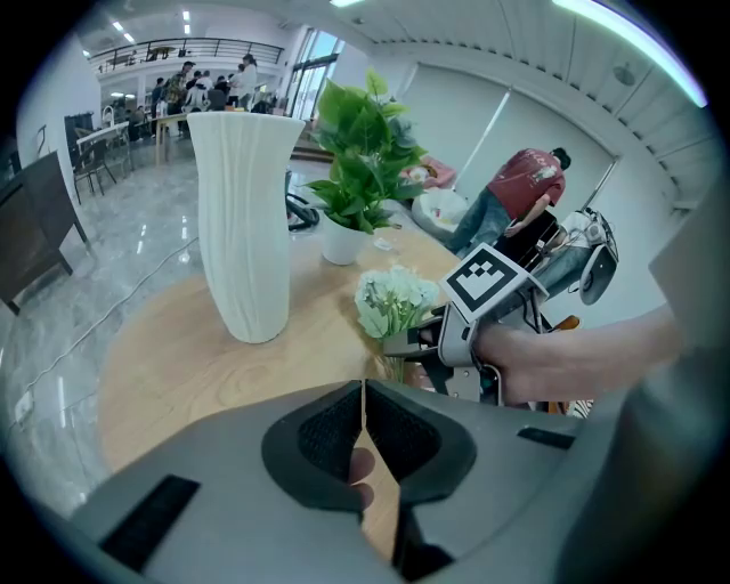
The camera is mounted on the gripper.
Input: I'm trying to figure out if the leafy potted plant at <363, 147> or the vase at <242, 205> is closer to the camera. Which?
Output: the vase
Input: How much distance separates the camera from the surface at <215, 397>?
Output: ~5.8 in
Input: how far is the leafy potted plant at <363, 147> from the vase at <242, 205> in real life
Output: ~9.3 in
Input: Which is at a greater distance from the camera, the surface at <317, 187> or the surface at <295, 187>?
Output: the surface at <295, 187>
